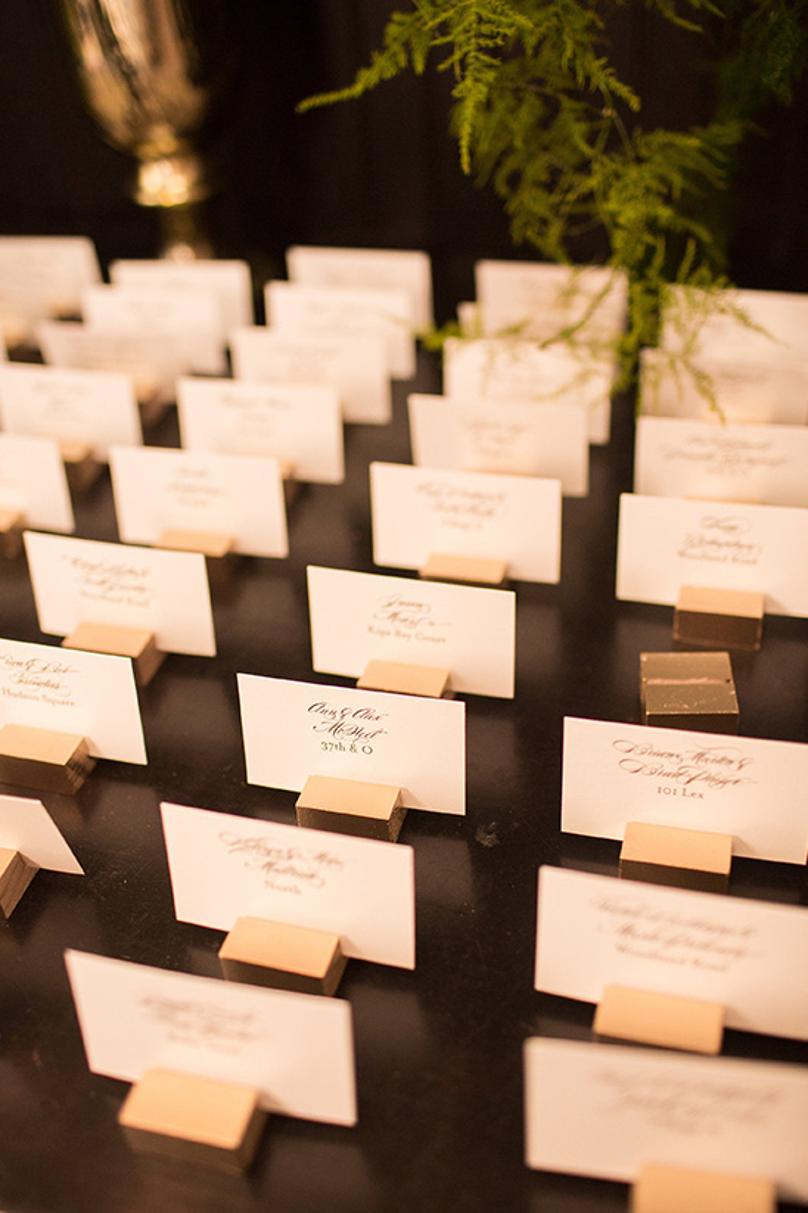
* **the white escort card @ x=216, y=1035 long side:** 0.08m
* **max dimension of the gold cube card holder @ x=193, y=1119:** 0.04m
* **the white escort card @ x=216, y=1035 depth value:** 0.51m
